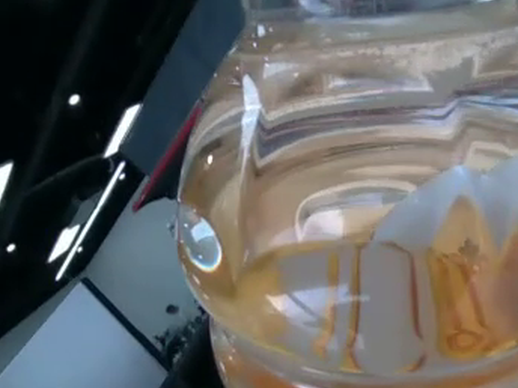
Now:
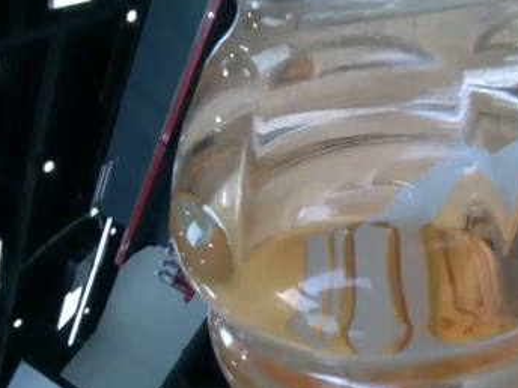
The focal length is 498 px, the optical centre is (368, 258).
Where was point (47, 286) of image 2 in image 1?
[47, 217]
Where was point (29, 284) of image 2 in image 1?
[29, 212]
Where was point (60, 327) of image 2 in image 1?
[51, 260]
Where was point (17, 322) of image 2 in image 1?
[10, 247]
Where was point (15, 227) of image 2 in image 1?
[29, 153]
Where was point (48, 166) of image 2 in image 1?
[74, 99]
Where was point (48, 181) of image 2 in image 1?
[71, 114]
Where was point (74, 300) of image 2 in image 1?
[70, 236]
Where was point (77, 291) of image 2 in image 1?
[75, 228]
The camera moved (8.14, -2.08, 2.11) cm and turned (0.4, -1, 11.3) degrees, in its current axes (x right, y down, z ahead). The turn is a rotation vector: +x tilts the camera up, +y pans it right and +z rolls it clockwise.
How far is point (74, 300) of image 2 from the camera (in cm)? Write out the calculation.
Same point in image 1: (70, 236)
Lens distortion: small
Corrected for the turn = (70, 236) rotated by (-0.4, 1, -11.3) degrees = (83, 297)
Shift in x = 83 - 74 = 9 px, too small to triangulate
Depth by eye ~ 524.1 cm
